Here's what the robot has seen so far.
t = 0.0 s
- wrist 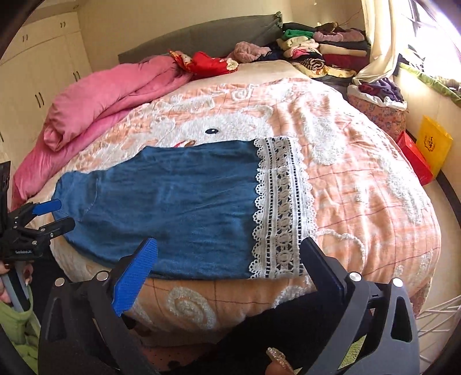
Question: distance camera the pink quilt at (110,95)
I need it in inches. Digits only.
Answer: 21.1

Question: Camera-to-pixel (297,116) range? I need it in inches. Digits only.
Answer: 13.3

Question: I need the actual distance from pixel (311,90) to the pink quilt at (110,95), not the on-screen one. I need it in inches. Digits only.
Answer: 30.8

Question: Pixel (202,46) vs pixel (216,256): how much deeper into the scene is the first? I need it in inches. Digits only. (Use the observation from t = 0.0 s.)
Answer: 52.6

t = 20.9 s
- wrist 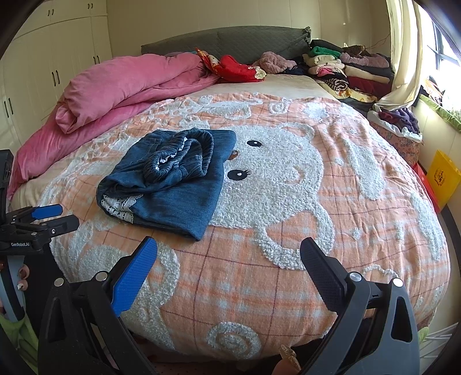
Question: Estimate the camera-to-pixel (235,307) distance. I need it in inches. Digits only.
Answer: 5.9

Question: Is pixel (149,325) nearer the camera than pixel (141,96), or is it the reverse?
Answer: pixel (149,325)

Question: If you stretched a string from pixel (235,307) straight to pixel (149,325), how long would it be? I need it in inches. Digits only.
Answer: 4.5

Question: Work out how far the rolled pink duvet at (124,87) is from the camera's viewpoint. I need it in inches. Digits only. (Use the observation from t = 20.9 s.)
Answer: 19.4

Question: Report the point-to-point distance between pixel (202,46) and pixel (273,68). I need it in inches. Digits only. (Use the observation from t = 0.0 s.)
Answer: 46.8

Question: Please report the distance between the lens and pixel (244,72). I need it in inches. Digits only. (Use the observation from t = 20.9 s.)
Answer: 36.1

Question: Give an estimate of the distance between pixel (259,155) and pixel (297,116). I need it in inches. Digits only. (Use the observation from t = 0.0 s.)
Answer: 6.7

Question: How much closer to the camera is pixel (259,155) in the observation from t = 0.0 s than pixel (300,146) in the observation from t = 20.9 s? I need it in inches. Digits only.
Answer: 2.7

